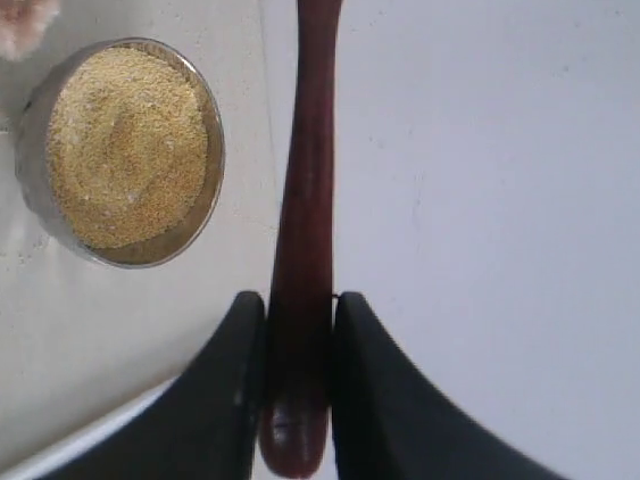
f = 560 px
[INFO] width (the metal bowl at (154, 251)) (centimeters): 13.4
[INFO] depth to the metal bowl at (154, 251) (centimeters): 36.3
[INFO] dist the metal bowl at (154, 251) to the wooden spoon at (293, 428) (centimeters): 27.8
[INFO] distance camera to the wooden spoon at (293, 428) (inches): 4.0
